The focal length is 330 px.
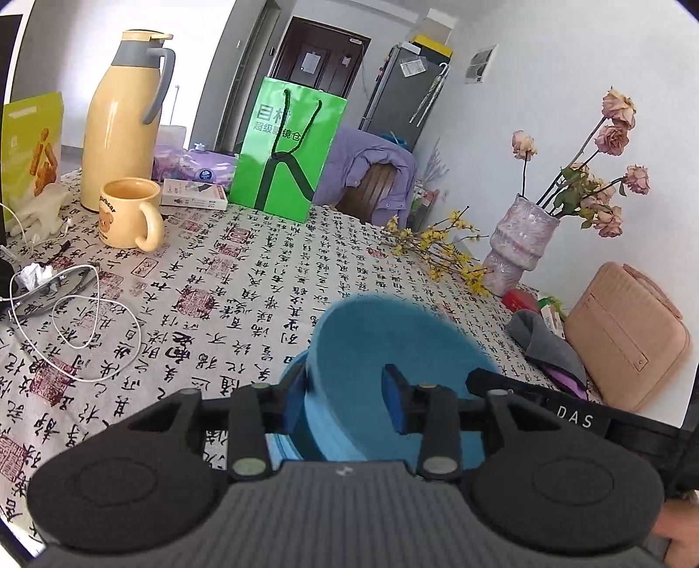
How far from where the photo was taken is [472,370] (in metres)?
0.20

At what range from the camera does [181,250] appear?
16.69 inches

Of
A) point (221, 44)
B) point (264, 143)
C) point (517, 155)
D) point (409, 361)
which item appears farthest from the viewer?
point (221, 44)

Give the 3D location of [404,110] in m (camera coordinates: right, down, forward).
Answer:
(0.555, -1.694, 2.703)

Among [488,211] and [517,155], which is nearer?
[517,155]

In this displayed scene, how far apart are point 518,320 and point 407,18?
4.50m

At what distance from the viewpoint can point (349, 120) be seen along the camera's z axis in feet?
13.75

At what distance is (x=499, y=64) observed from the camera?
1.56 meters

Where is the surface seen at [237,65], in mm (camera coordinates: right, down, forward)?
(-1090, -2267, 2573)

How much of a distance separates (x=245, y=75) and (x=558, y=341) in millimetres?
4061

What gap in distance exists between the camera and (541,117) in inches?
44.92

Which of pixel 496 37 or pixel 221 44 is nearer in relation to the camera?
pixel 496 37

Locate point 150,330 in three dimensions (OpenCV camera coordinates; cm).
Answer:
(-20.0, 4.0, 29.2)

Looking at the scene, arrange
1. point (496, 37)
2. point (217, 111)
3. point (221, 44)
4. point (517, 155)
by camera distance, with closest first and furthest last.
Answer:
point (517, 155) → point (496, 37) → point (221, 44) → point (217, 111)

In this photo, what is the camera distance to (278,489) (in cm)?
5.2

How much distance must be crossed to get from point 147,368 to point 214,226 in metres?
0.32

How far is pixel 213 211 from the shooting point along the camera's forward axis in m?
0.56

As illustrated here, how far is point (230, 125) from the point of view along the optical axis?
3.41 m

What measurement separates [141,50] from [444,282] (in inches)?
27.82

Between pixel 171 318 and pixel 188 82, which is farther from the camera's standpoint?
pixel 188 82

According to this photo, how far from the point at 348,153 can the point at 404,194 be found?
0.27 metres

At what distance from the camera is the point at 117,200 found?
333 millimetres

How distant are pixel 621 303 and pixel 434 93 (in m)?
2.81
